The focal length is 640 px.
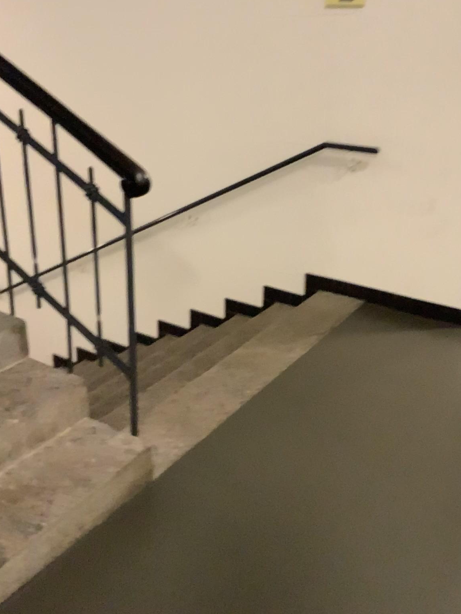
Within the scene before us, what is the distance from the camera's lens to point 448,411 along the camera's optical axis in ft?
8.81

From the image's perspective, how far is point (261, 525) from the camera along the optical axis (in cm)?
207

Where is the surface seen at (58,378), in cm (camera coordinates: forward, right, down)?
(231, -61, 26)

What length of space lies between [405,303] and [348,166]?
842mm

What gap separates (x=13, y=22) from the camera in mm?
4558

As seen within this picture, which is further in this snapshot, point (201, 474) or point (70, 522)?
point (201, 474)

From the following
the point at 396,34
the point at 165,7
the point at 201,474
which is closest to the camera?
the point at 201,474

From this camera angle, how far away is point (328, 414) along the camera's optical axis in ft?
8.74

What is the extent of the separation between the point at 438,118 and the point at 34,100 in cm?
208

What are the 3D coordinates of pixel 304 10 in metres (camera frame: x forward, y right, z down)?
(3.35, 0.39, -1.59)

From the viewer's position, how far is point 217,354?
3.31m

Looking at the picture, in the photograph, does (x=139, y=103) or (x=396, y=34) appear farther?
(x=139, y=103)

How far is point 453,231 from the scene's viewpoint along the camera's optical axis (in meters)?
3.30

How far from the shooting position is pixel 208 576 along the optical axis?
188cm

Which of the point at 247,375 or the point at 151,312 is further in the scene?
the point at 151,312

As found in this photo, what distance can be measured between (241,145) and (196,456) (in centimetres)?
212

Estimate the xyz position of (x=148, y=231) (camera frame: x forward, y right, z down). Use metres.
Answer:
(4.46, -0.57, -0.52)

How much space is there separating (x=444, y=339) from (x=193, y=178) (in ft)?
6.13

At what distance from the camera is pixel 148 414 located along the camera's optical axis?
8.82ft

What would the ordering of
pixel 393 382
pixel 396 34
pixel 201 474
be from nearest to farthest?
pixel 201 474
pixel 393 382
pixel 396 34

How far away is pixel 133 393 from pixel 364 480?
2.85ft

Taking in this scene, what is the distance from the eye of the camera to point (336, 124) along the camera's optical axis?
137 inches

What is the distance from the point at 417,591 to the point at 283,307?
2.11 metres
